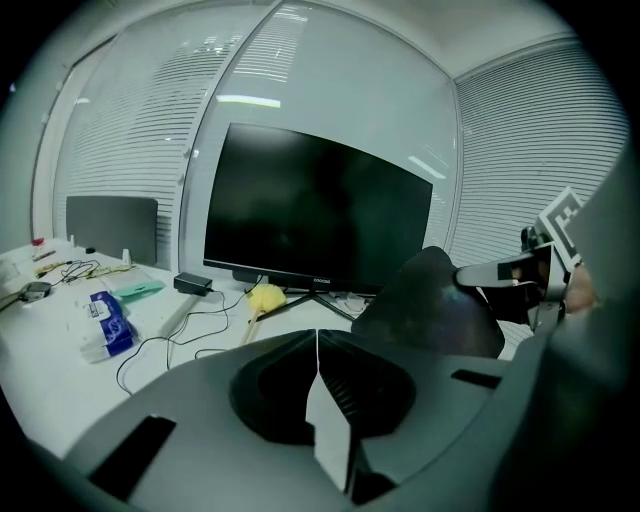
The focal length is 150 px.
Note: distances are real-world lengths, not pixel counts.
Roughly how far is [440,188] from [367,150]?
0.467 metres

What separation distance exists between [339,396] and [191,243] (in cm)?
60.5

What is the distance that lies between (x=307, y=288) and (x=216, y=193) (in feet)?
1.304

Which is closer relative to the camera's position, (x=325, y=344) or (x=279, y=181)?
(x=325, y=344)

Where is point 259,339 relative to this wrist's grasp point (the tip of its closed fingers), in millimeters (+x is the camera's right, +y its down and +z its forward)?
(-125, 113, 163)

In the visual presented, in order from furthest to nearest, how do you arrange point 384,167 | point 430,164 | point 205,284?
point 430,164, point 384,167, point 205,284

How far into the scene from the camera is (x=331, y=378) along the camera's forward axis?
8.7 centimetres

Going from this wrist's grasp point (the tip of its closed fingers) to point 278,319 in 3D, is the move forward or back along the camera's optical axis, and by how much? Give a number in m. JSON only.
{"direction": "forward", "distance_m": 0.241}

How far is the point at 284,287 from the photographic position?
504 millimetres

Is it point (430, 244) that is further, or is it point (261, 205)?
point (430, 244)

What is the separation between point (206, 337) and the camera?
23.2cm

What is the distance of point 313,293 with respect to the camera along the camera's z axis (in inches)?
18.55

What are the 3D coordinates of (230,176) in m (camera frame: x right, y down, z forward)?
(-0.197, -0.185, 0.291)

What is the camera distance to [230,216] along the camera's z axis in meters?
0.309

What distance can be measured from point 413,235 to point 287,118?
0.575m

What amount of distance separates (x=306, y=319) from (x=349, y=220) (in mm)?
276

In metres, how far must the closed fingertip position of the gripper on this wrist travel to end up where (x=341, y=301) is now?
0.386

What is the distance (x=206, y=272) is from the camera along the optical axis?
1.559 feet

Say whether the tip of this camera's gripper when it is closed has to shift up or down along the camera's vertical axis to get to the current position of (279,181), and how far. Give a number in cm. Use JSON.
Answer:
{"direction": "up", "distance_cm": 22.6}

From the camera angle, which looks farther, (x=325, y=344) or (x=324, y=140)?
(x=324, y=140)

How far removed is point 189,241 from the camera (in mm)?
441

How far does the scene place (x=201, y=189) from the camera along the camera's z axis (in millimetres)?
410

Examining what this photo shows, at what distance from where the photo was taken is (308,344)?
0.295 ft

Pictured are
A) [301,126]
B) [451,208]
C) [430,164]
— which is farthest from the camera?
[451,208]

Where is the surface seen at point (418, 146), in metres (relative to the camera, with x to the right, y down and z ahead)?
(0.479, -0.525, 0.534)

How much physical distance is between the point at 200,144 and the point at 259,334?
2.048 feet

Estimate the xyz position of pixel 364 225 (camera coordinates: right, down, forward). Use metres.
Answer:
(0.121, -0.082, 0.369)
